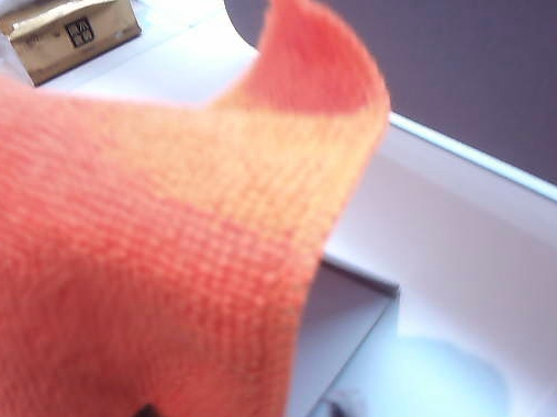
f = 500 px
Measured in 3D, the distance from the gold tissue box at pixel (66, 27) to point (442, 80) is 397 millimeters.
Measured in 3D, the distance from point (187, 7) to point (479, 49) is 432 millimeters.
Measured in 3D, the distance from point (541, 415) to point (537, 141) is 157 millimeters.
Measured in 3D, the distance from point (425, 92) to point (490, 56) is 61 millimeters.
